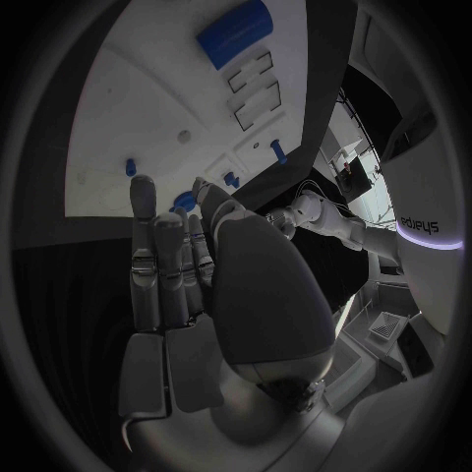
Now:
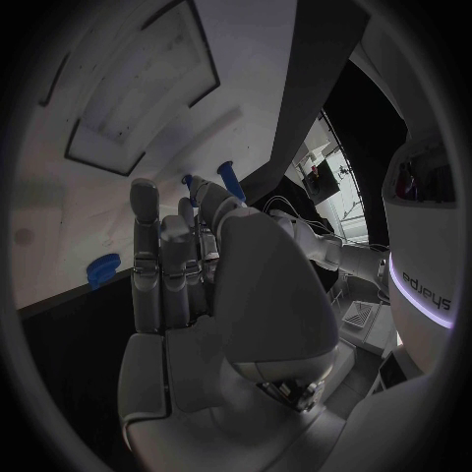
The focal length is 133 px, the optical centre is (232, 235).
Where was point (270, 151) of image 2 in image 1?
[301, 136]
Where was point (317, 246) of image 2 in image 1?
[342, 225]
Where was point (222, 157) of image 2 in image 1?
[274, 136]
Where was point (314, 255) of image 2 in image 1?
[339, 232]
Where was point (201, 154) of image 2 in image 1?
[265, 132]
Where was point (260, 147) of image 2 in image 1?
[294, 133]
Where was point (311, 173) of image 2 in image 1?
[343, 170]
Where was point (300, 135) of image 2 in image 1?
[322, 127]
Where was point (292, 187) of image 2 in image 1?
[323, 180]
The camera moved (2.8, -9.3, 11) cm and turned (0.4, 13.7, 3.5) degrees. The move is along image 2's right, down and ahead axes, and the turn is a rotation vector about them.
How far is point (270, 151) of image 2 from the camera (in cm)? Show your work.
Match in image 1: (301, 136)
Lens distortion: too large to triangulate
Estimated depth: about 21.3 cm
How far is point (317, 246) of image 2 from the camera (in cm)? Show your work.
Match in image 1: (342, 225)
Lens distortion: too large to triangulate
Estimated depth: about 44.3 cm
